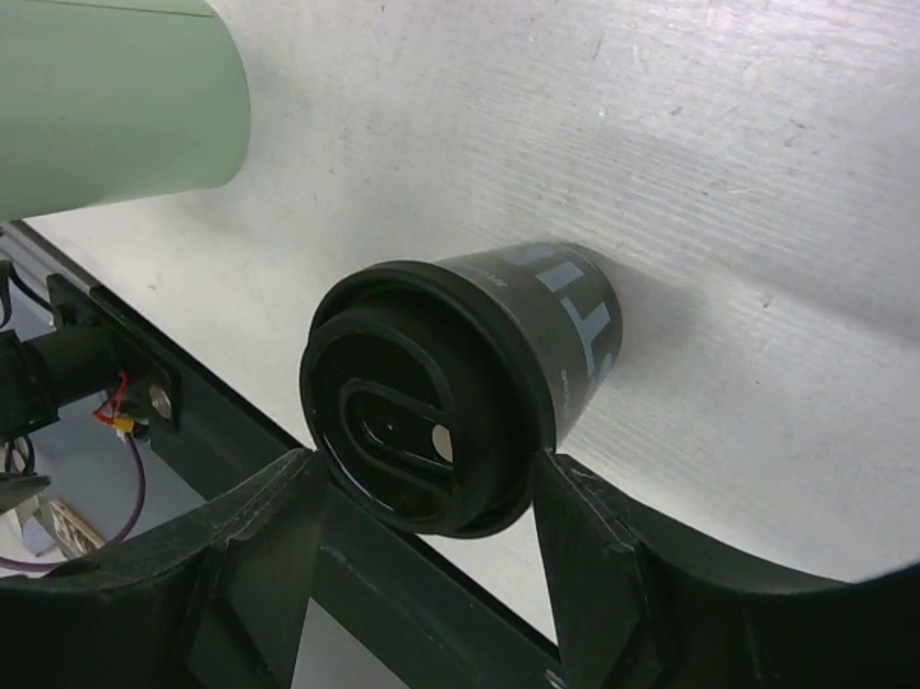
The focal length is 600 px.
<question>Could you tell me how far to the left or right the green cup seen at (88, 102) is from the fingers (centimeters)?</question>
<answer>Looks like 14.8 cm to the left.</answer>
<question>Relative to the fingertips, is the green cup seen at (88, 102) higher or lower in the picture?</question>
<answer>In the picture, the green cup seen at (88, 102) appears higher than the fingertips.</answer>
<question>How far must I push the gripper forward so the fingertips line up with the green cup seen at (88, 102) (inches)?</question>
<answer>Approx. 6.8 in.</answer>
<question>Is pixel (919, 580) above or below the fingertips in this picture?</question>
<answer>In the picture, pixel (919, 580) is below the fingertips.</answer>
